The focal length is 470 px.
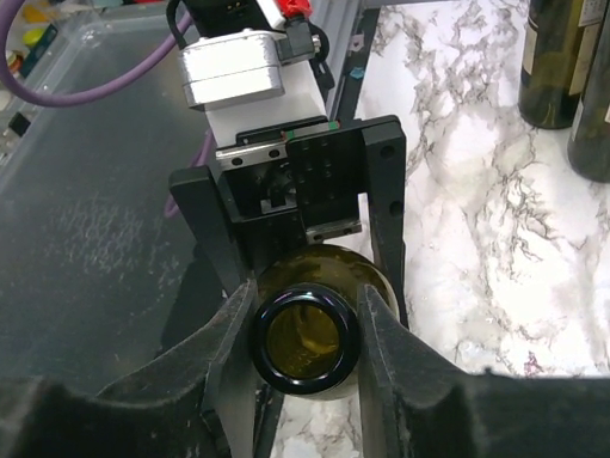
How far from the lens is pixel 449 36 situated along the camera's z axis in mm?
626

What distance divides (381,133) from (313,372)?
139 mm

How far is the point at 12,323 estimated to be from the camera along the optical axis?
0.562m

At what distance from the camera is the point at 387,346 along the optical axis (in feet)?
0.305

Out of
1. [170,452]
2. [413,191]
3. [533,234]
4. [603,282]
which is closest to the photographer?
[170,452]

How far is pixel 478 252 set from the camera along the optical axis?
0.447 metres

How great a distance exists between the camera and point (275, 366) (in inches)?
4.96

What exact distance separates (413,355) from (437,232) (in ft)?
1.321

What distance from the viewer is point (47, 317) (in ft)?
1.812

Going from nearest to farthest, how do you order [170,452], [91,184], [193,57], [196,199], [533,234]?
[170,452] < [193,57] < [196,199] < [533,234] < [91,184]

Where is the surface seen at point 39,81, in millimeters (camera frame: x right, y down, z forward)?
(-464, -257, 845)

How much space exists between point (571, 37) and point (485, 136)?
0.137 m

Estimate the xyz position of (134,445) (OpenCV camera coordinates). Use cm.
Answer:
(-1.9, 2.5, 5.4)

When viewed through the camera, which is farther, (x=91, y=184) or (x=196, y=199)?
(x=91, y=184)

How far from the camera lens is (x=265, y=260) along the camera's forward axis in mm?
301

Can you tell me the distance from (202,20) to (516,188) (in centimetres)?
35.6

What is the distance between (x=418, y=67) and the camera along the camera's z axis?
1.999ft

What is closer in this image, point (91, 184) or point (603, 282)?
point (603, 282)

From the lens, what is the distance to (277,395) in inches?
16.92

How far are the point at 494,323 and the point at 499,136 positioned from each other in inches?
8.71

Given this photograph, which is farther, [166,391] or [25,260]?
[25,260]

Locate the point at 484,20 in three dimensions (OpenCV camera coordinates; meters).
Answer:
(0.244, -0.283, 0.623)

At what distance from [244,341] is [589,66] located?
0.411 m
